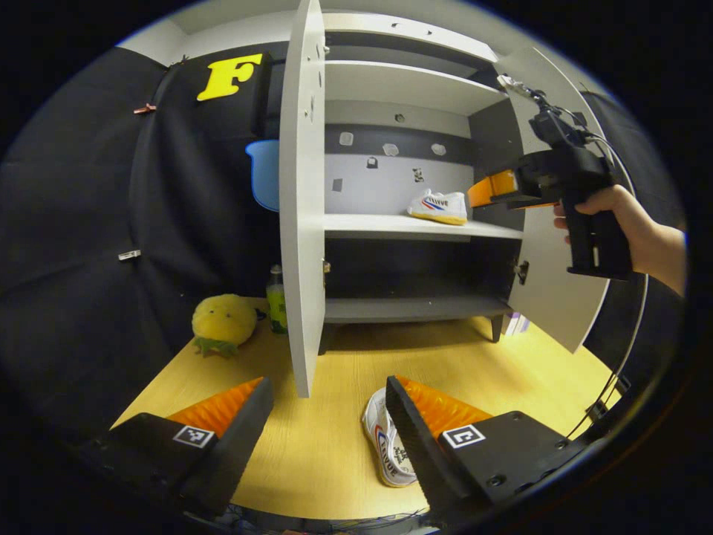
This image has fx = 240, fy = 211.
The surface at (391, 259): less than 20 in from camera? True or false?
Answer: False
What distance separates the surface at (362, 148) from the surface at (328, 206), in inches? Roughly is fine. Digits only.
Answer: 9
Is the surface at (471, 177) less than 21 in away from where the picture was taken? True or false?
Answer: False
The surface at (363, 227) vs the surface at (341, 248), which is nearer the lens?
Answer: surface at (363, 227)
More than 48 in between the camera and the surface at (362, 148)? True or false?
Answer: False
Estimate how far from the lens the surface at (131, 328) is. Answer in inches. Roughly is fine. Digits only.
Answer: 21
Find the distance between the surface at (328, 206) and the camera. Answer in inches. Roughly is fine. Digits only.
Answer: 26
